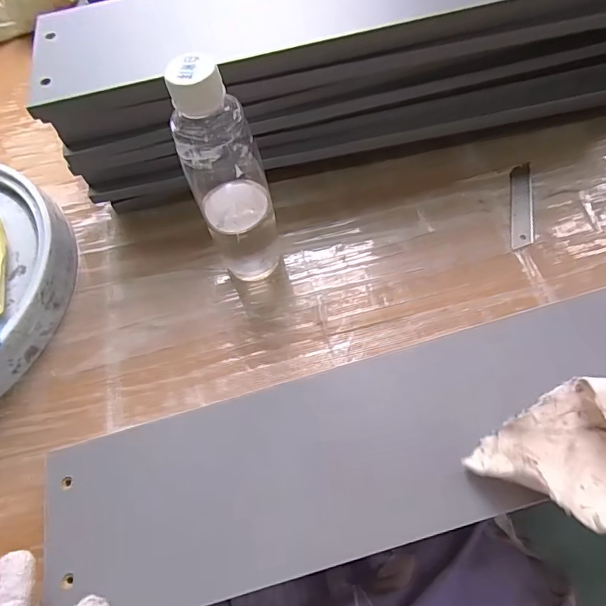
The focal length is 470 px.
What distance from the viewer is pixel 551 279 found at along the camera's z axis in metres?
0.400

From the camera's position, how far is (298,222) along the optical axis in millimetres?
457

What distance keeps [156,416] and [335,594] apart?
0.198 meters

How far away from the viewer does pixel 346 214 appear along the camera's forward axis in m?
0.458

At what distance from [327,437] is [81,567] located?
0.195 m

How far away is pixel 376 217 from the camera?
1.473 ft

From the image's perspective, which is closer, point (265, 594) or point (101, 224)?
point (265, 594)

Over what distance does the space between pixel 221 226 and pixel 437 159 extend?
0.246 m

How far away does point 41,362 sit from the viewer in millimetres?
408

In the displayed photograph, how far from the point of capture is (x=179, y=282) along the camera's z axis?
438 millimetres

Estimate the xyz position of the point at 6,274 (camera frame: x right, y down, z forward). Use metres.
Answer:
(-0.268, -0.026, 0.426)

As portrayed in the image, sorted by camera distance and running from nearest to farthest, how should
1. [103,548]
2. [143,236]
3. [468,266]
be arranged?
1. [103,548]
2. [468,266]
3. [143,236]

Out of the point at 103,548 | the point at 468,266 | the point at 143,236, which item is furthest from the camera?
the point at 143,236

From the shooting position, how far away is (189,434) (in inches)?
14.44

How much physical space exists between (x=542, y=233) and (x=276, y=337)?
0.841 ft

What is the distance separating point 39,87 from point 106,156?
0.257 feet

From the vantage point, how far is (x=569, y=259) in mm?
406

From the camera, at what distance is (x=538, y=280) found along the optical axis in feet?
1.317

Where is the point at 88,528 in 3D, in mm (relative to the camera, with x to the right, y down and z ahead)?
(-151, 159, 332)

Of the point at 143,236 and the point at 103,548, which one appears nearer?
the point at 103,548

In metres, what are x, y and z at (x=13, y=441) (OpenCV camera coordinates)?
(-0.229, 0.110, 0.373)

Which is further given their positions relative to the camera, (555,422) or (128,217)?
(128,217)

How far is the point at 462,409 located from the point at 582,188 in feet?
0.782
